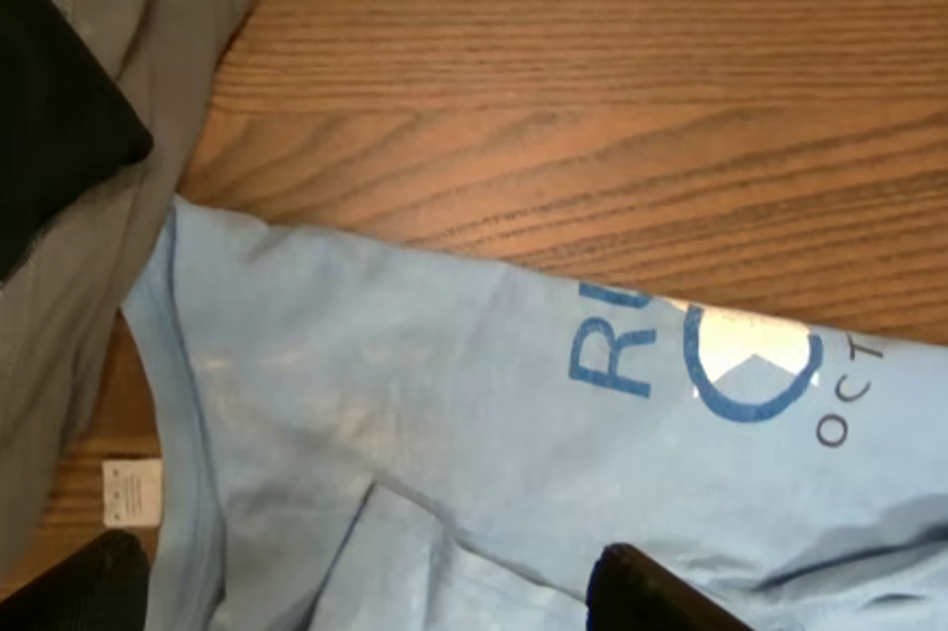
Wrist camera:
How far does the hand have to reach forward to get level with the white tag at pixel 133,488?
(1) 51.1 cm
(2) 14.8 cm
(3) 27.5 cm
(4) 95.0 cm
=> (2) 14.8 cm
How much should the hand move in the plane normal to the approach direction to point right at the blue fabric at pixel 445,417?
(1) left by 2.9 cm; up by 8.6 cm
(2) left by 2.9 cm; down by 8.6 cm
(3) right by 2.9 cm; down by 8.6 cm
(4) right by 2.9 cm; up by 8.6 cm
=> (3) right by 2.9 cm; down by 8.6 cm
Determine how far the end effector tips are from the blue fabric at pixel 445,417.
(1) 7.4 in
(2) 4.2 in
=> (1) 7.4 in
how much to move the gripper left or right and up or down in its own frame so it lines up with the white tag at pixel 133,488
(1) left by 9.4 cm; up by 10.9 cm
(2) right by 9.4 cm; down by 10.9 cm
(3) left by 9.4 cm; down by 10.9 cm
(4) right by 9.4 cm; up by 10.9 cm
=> (3) left by 9.4 cm; down by 10.9 cm
